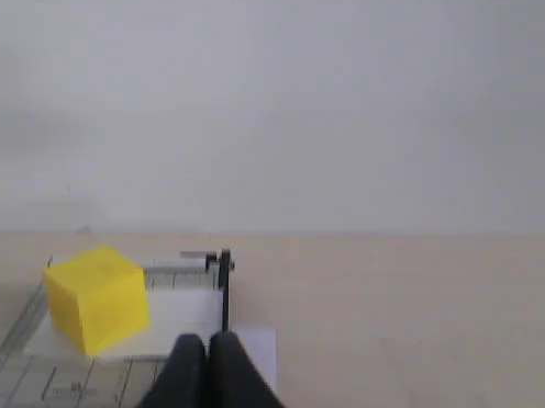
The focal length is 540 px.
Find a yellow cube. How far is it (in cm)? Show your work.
Location: (97, 299)
Endpoints: (80, 253), (116, 342)
Size in pixels = √((116 − 80)² + (342 − 253)²) = 96 px
True size ≈ 8.1 cm
Depth = focal length × true size / size in pixels = 540 × 8.1 / 96 = 45.6 cm
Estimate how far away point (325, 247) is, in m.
0.677
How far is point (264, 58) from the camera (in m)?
0.614
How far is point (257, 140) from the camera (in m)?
0.660
